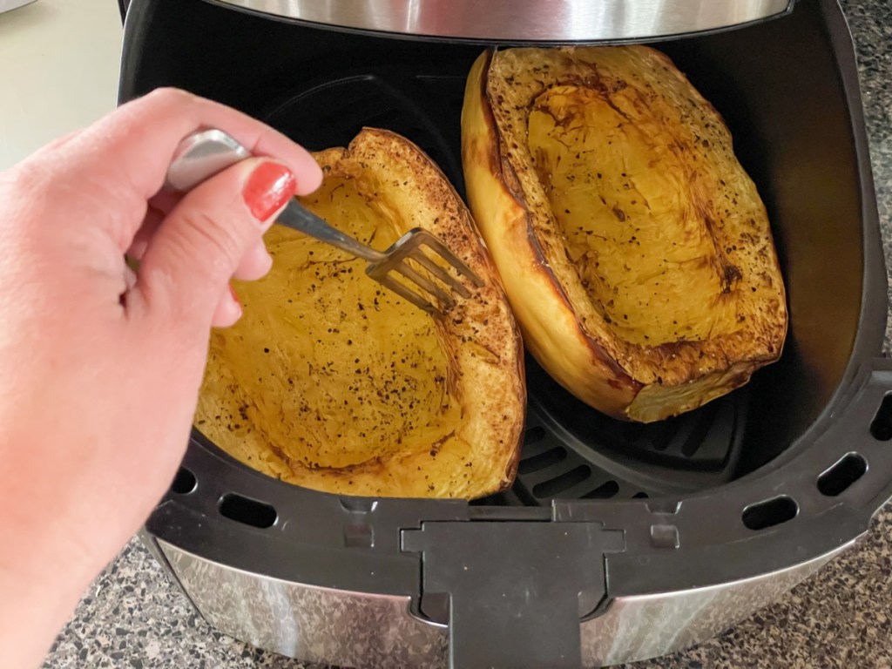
1. Straight-line distance, the roasted spaghetti squash half @ <620, 226> to the metal fork @ <297, 218>?
16.9cm
2. How wide should I open the fingers to get around the roasted spaghetti squash half @ <620, 226>?
10.3cm
3. Where along the depth axis is the metal fork, counting from the camera?
34.5cm
